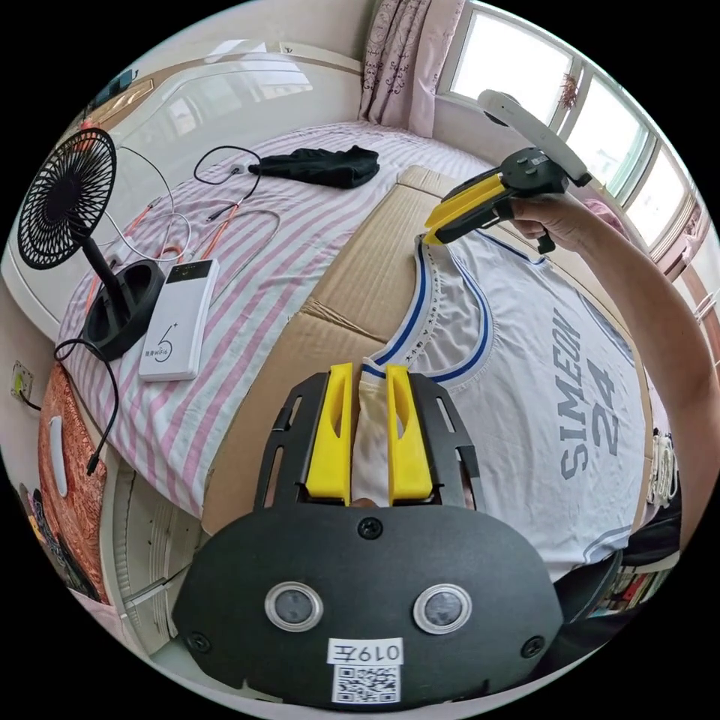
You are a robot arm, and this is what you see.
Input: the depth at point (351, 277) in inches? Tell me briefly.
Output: Seen from the camera, point (351, 277) lies at a depth of 13.3 inches.
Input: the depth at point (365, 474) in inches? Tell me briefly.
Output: Seen from the camera, point (365, 474) lies at a depth of 8.3 inches.
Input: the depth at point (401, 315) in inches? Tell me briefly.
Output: Seen from the camera, point (401, 315) lies at a depth of 12.5 inches.
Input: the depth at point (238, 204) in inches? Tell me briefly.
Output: Seen from the camera, point (238, 204) lies at a depth of 16.3 inches.
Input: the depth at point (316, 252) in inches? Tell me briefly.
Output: Seen from the camera, point (316, 252) lies at a depth of 14.8 inches.
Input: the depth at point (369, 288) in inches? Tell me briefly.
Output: Seen from the camera, point (369, 288) lies at a depth of 13.1 inches.
